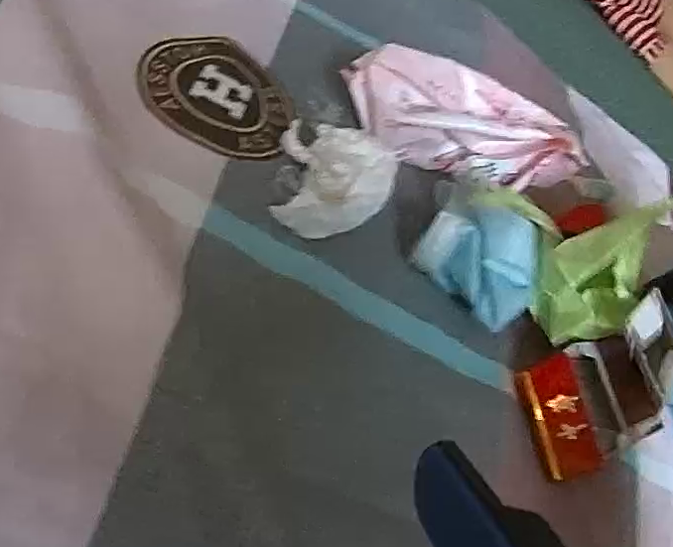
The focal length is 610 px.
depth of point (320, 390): 22.0 centimetres.
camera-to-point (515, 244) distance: 25.8 centimetres.
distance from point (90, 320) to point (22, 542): 7.6 centimetres.
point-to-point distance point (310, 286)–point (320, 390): 4.4 centimetres.
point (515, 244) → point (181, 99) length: 16.2 centimetres.
